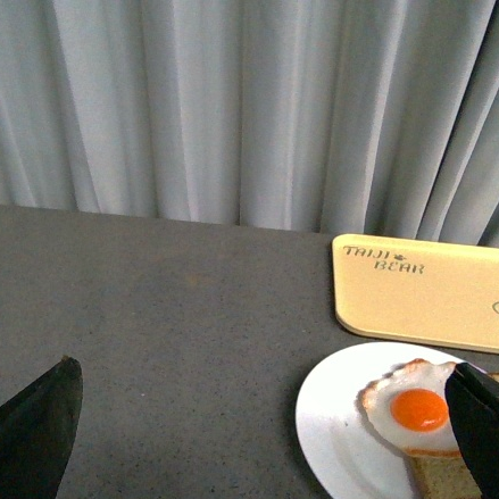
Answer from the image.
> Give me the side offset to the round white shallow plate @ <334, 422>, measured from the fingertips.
right 9 cm
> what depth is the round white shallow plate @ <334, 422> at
38 cm
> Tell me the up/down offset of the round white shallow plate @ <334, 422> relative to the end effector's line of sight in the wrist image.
down 22 cm
